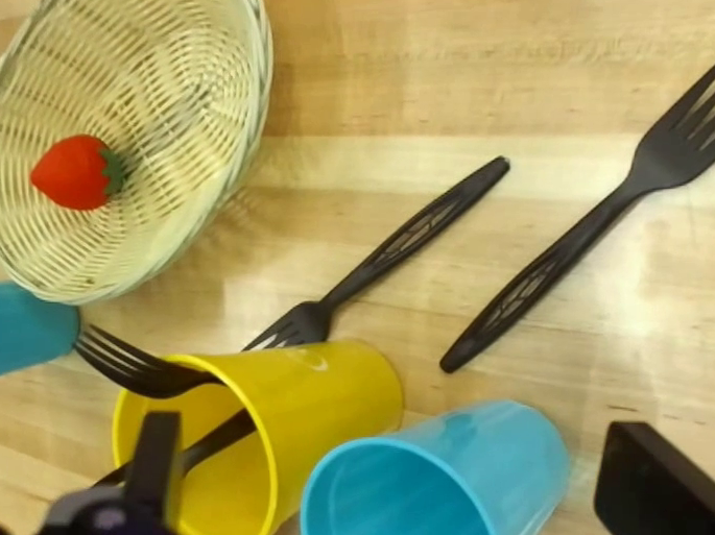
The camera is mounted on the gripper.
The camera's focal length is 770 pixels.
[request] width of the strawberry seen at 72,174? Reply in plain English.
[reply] My estimate is 1.8 inches.
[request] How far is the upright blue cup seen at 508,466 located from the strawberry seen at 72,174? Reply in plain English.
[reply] Around 11.8 inches, point to point.
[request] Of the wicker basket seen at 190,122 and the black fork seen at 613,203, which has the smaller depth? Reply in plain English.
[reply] Closer: the black fork
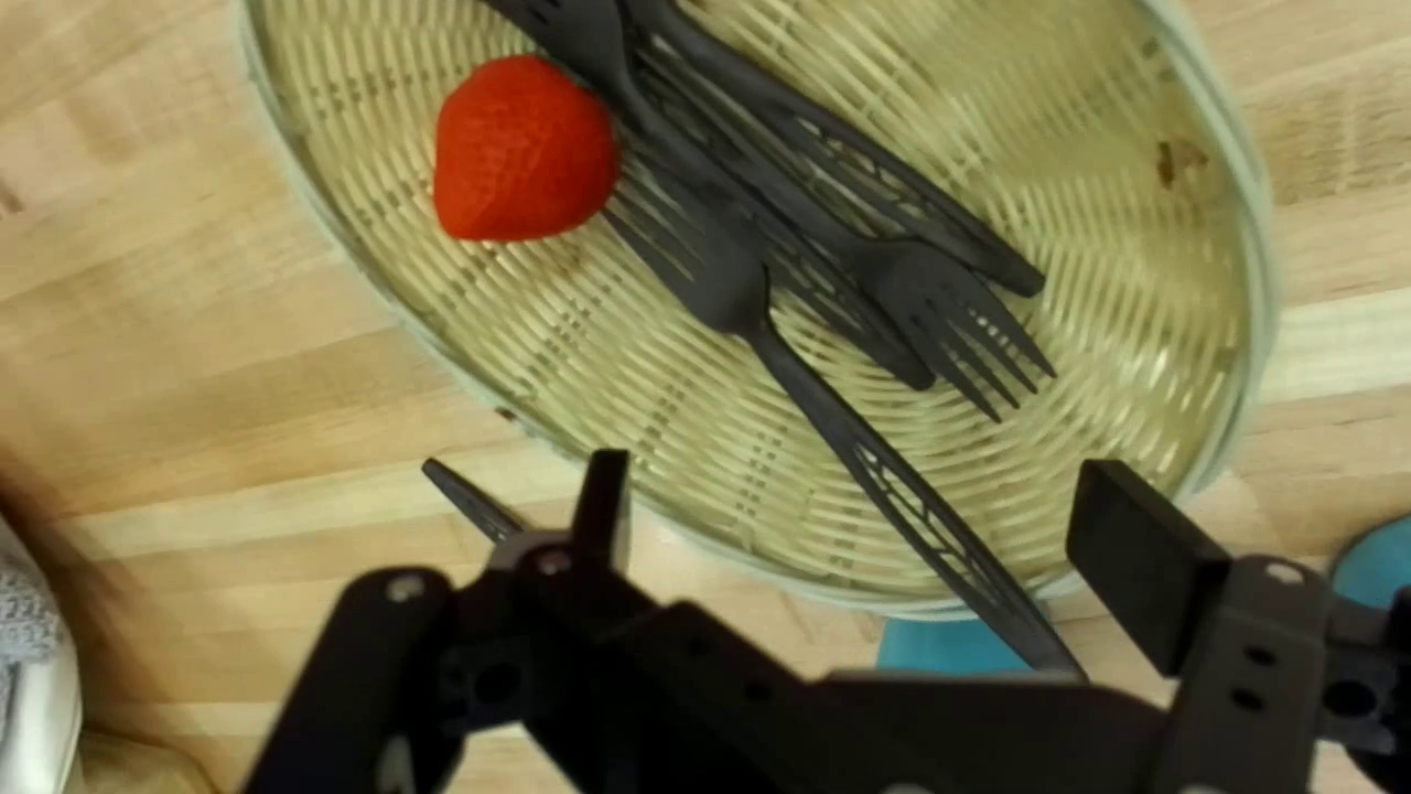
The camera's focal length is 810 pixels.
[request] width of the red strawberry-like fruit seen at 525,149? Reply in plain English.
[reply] My estimate is 1.8 inches.
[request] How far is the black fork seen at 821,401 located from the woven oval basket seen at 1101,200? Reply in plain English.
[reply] Around 3.2 inches, point to point.
